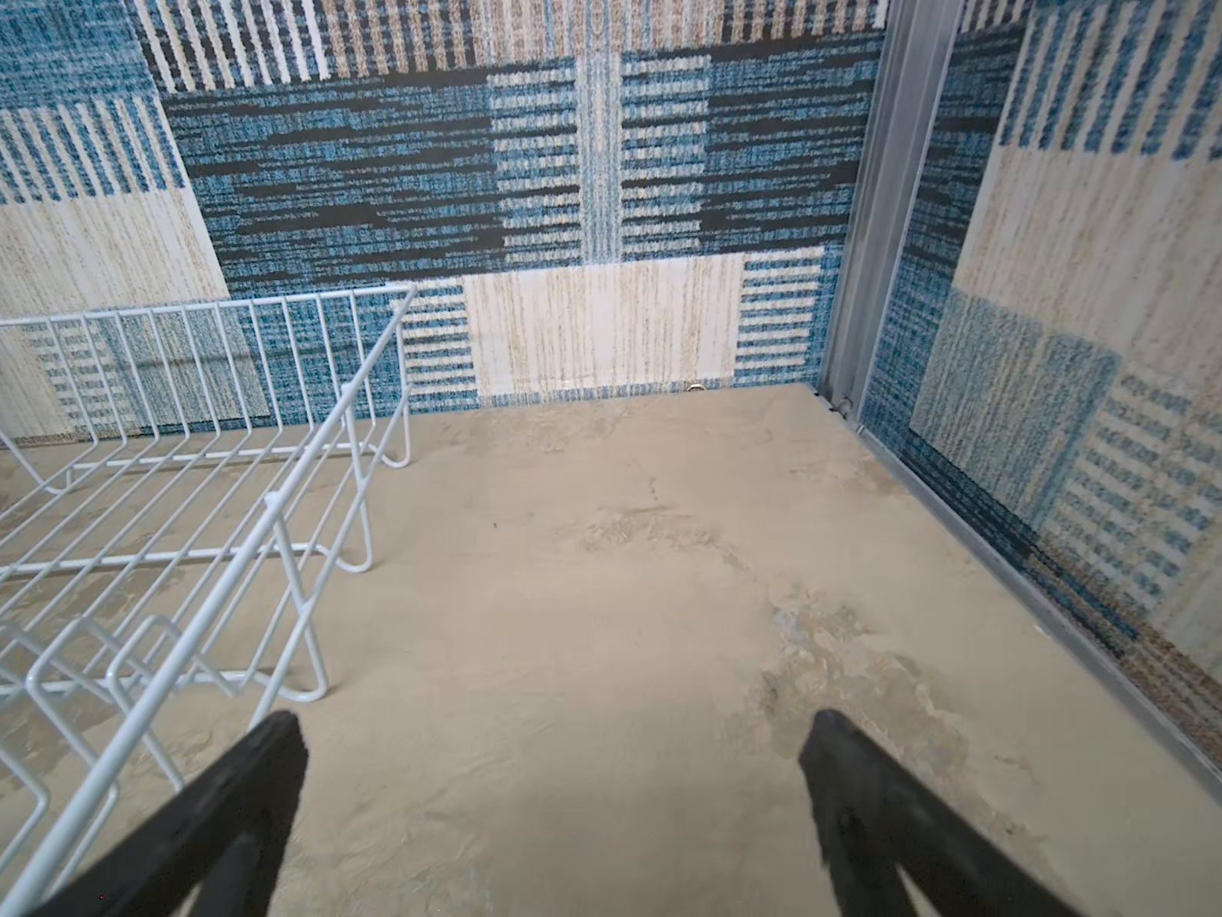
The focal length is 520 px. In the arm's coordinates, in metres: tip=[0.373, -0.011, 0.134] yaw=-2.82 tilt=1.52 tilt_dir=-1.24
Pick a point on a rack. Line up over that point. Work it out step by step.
Rack: pixel (108, 594)
Going straight down, the gripper lands: below the picture
Gap right in the picture: about -0.269 m
Gap up in the picture: about 0.170 m
Picture right, in the arm's axes = (cos(yaw), sin(yaw)) = (cos(-2.82), sin(-2.82)) = (-0.949, -0.316)
Picture up, in the arm's axes = (-sin(yaw), cos(yaw)) = (0.316, -0.949)
Move = gap right * picture right + gap up * picture up = -0.269 * (-0.949, -0.316) + 0.170 * (0.316, -0.949) = (0.309, -0.076) m
Goal = tip + move = (0.373, -0.011) + (0.309, -0.076) = (0.682, -0.087) m
Length of the move = sqrt(0.309^2 + (-0.076)^2) = 0.318 m
Already lined up (within 0.02 m)? 0.318 >= 0.02, so no
